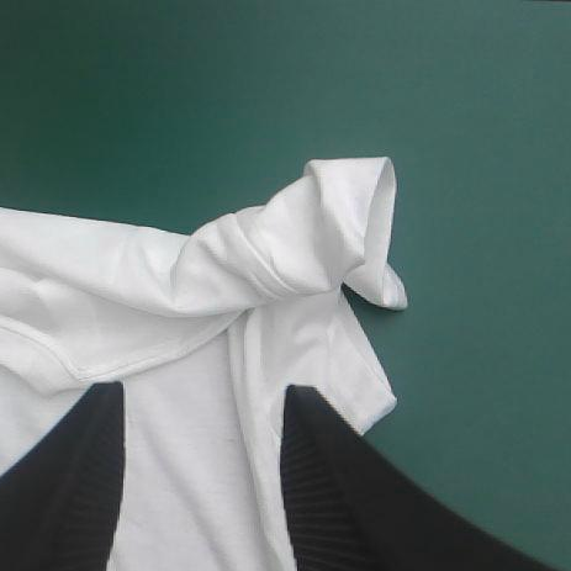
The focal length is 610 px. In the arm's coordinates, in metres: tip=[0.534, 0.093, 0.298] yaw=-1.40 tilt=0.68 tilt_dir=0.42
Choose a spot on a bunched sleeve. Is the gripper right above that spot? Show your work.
Bunched sleeve: at (321, 236)
Where the gripper would land: (273, 443)
Error right in the image ≈ 0.027 m
Error up in the image ≈ 0.088 m
Image right, in the arm's axes = (cos(yaw), sin(yaw)) = (cos(-1.40), sin(-1.40)) = (0.170, -0.985)
Image up, in the arm's axes = (-sin(yaw), cos(yaw)) = (0.985, 0.170)
Move = error right × image right + error up × image up = 0.027 × (0.170, -0.985) + 0.088 × (0.985, 0.170) = (0.091, -0.012) m
Goal = tip + move = (0.534, 0.093) + (0.091, -0.012) = (0.625, 0.081) m
Distance to move = √(0.091² + (-0.012)²) = 0.092 m
Lined up (within 0.02 m)? 0.092 ≥ 0.02, so no
